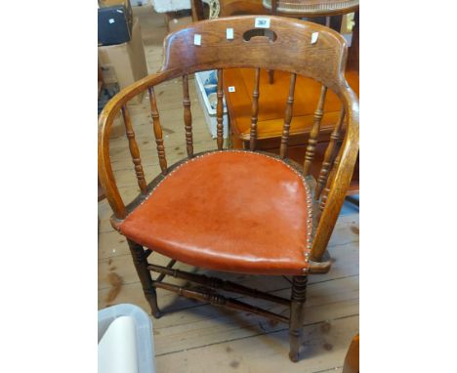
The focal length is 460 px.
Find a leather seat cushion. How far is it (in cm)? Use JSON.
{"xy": [228, 215], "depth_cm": 108.9}
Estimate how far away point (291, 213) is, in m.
1.090
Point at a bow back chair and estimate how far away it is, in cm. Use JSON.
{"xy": [236, 183], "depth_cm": 117.5}
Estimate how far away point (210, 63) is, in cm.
124.2
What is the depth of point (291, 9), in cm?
148.2
